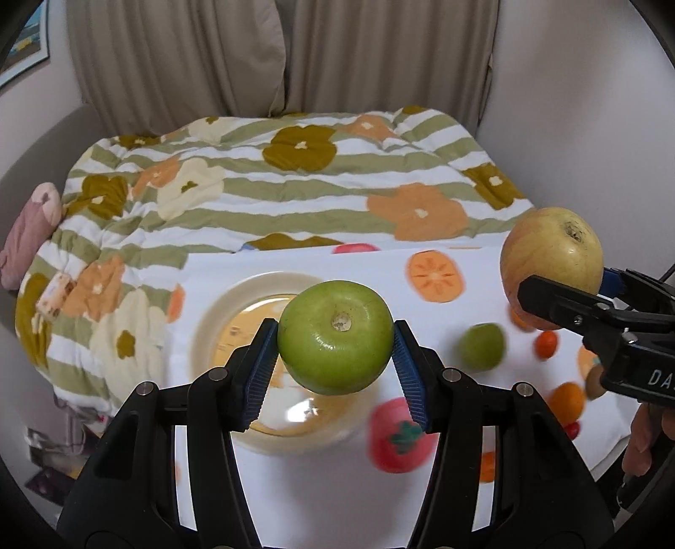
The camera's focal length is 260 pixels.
**Depth ordering question: the point at 301,268 in front of the point at 529,167 relative to the camera?
(A) Yes
(B) No**
(A) Yes

**Need depth of the point at 472,390 from the camera.
(A) 6.3cm
(B) 9.0cm**
(A) 6.3cm

**Straight-line distance, the point at 343,390 to the point at 301,268?
(A) 11.4cm
(B) 5.3cm
(C) 24.8cm
(D) 2.4cm**
(C) 24.8cm

